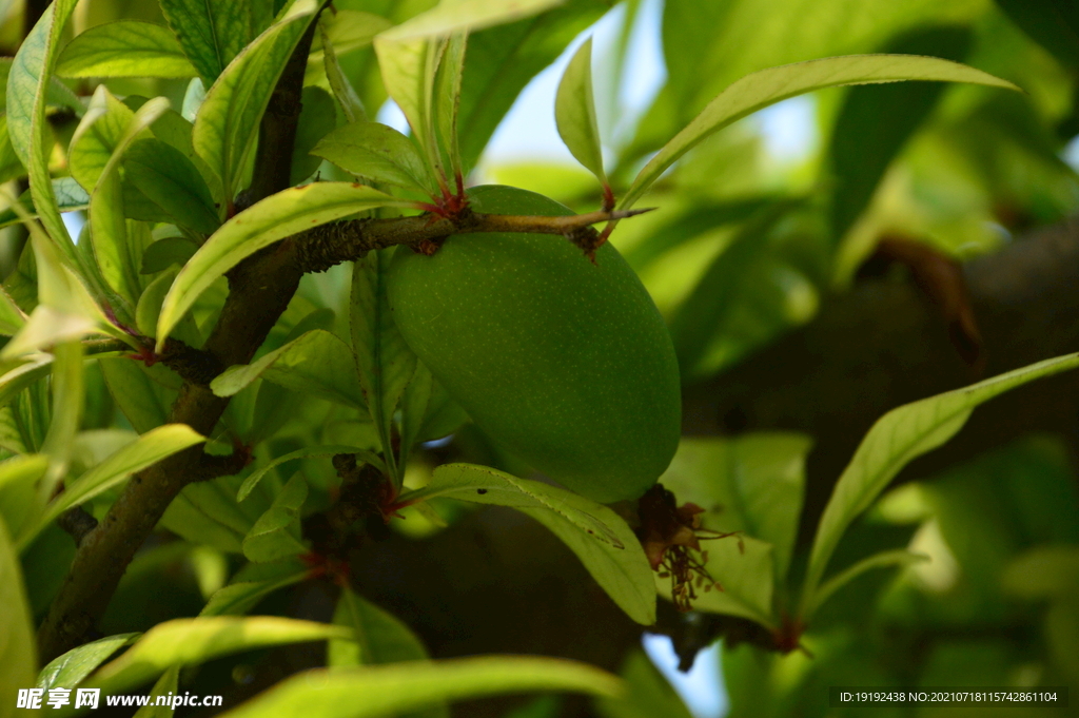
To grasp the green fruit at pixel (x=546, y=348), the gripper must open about 4.3 cm.
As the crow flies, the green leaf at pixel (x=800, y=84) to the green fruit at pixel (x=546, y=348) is 6.7 cm.
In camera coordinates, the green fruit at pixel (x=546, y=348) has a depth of 21.3 cm.
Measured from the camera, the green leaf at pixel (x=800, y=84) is 19.0 cm away.
